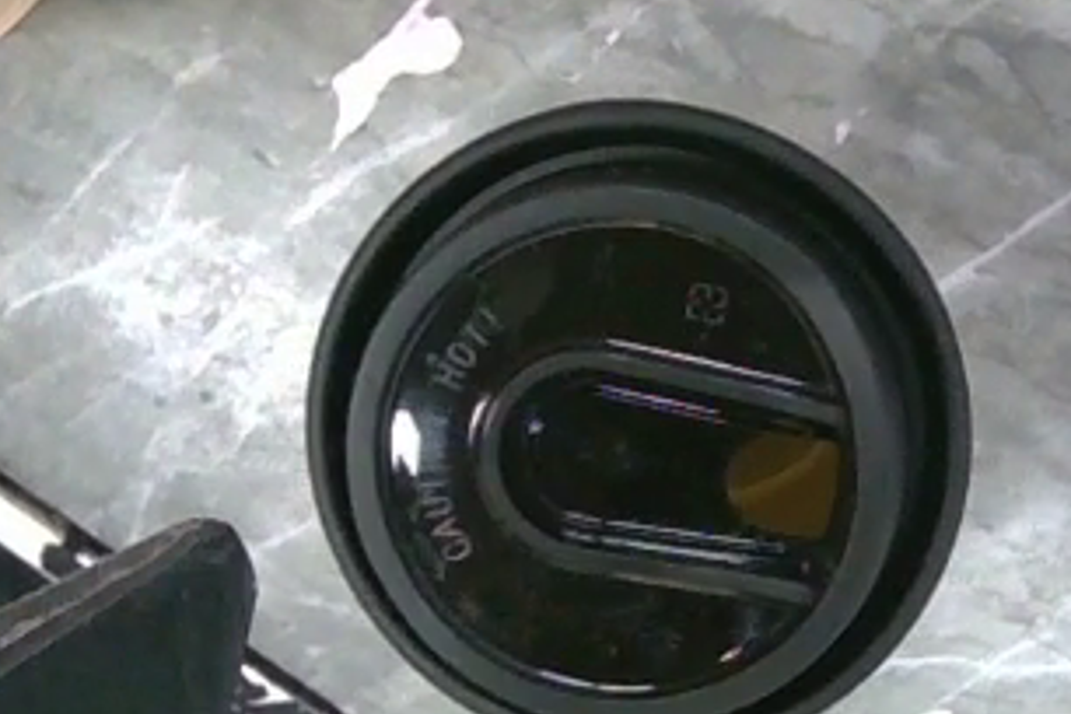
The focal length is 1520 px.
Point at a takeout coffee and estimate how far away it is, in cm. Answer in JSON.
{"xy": [638, 425], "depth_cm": 19.4}
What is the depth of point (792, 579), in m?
0.191
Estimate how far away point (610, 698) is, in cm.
19.5
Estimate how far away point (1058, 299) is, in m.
0.305
